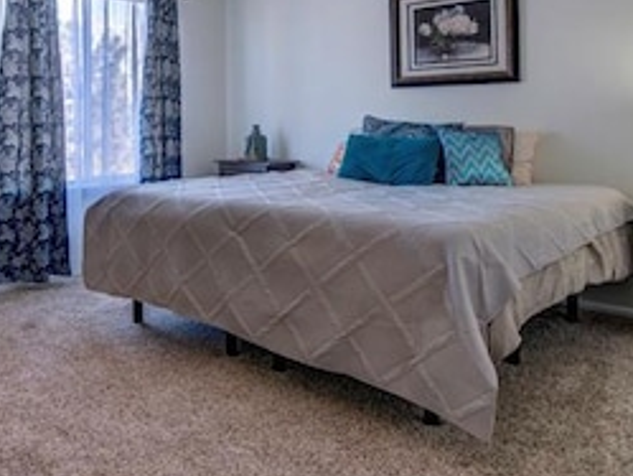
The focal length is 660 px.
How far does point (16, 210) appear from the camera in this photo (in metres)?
4.11

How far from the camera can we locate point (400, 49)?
4725 millimetres

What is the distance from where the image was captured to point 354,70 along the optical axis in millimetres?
4984

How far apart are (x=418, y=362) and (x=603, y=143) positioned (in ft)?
7.78

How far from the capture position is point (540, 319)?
13.3 feet

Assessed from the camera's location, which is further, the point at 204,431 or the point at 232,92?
the point at 232,92

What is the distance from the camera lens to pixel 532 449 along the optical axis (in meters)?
2.54

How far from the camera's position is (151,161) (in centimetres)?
499

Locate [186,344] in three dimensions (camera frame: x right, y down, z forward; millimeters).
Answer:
(-672, 511, 3348)

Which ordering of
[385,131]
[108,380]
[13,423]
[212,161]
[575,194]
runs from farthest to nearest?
1. [212,161]
2. [385,131]
3. [575,194]
4. [108,380]
5. [13,423]

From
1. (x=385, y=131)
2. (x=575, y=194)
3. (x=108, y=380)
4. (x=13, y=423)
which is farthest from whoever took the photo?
(x=385, y=131)

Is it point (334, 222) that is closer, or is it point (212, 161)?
point (334, 222)

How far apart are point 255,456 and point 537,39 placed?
3166 mm

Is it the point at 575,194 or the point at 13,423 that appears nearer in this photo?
the point at 13,423

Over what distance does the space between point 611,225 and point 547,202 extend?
560mm

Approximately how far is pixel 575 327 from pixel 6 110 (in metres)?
3.58

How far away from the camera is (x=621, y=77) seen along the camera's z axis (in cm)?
407

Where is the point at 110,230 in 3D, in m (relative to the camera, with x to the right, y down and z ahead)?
(-1.11, -0.05, 3.42)

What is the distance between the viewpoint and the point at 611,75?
4095 mm

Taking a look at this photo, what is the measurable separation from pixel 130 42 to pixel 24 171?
138cm

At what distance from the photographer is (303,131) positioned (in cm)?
534

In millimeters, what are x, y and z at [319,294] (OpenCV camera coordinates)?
(-17, 196, 2696)

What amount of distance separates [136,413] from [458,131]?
260 cm
